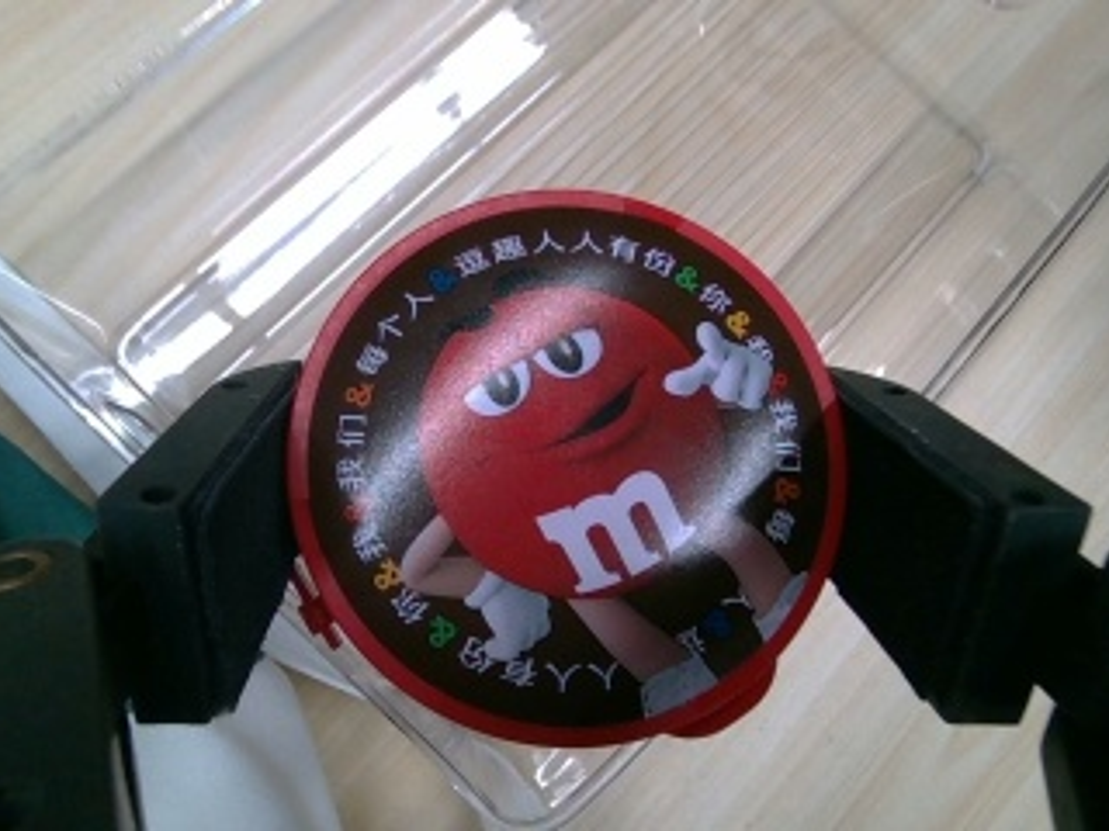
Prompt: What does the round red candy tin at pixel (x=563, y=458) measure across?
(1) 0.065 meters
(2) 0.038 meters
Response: (1) 0.065 meters

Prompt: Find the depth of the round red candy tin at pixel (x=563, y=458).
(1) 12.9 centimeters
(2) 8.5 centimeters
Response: (2) 8.5 centimeters

